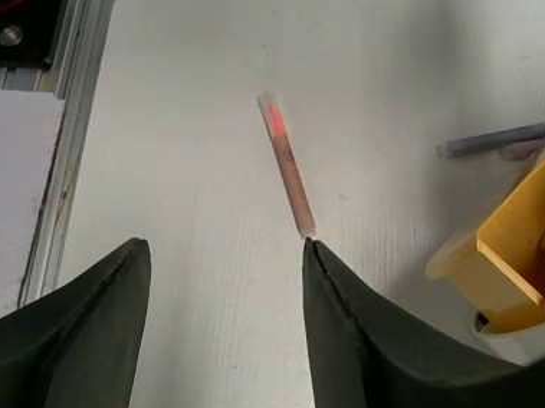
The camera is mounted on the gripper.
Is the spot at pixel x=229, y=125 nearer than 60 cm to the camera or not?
Yep.
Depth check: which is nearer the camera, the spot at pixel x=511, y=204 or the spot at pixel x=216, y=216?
The spot at pixel x=511, y=204.
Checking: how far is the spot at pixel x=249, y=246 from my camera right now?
About 41.1 cm.
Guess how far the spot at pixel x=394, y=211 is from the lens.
About 41.8 cm.
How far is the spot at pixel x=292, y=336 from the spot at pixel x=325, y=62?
About 21.9 cm.
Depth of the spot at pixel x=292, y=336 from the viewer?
About 39.1 cm.
